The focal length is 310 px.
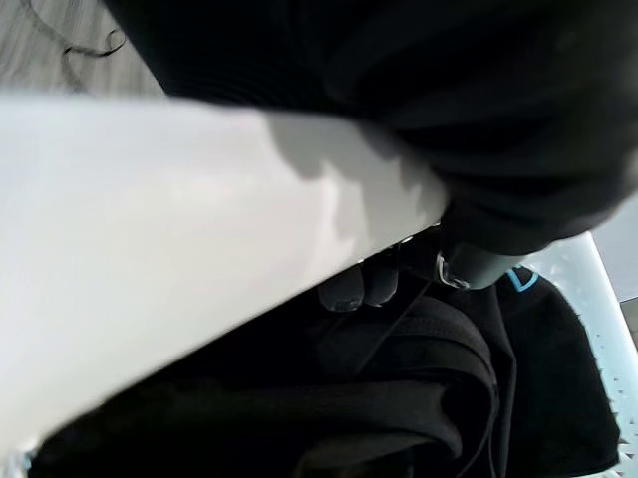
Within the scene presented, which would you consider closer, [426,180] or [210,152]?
[210,152]

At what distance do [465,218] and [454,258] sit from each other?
0.062 feet

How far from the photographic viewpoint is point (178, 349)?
0.228ft

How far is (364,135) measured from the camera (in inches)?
3.01

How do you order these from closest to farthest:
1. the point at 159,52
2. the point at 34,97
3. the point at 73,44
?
the point at 34,97, the point at 159,52, the point at 73,44

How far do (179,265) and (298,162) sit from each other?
0.110ft

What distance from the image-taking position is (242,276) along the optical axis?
0.230 ft

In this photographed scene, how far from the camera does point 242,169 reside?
0.07 meters

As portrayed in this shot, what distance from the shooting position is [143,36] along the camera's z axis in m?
0.07

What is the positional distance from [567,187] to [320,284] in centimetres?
7.5

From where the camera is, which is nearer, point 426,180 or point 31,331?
point 31,331

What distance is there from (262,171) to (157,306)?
0.04m

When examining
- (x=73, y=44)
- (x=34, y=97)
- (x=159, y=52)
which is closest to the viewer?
(x=34, y=97)

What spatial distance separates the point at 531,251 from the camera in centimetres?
8.9

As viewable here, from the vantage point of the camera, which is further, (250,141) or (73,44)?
(73,44)

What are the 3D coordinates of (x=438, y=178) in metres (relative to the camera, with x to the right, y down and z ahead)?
(0.029, -0.020, 0.081)

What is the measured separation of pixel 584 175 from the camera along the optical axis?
6.6cm

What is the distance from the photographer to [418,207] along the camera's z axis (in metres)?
0.09

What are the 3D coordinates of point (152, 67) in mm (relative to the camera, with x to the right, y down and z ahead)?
(-41, -45, 74)

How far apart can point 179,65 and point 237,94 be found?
1.4 centimetres

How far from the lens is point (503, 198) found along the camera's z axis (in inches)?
2.99

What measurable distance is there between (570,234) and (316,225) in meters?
0.07

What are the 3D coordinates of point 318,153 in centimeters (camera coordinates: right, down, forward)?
(-0.2, -2.4, 7.3)
